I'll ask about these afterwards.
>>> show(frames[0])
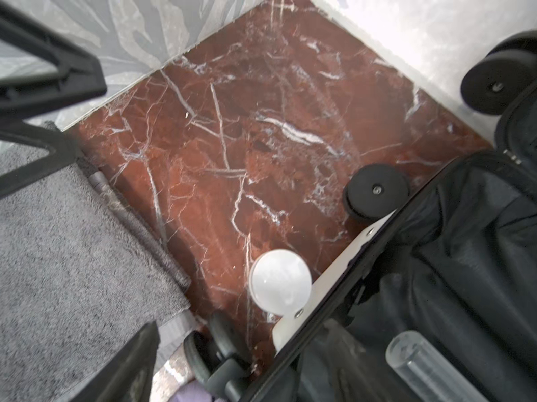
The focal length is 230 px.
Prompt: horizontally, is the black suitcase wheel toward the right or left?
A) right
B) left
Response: A

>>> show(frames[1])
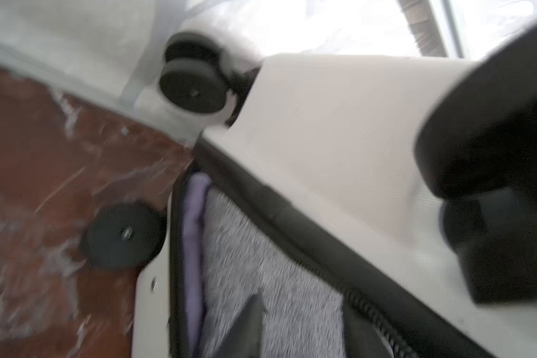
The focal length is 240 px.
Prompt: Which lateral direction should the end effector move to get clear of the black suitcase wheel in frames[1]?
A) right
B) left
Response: A

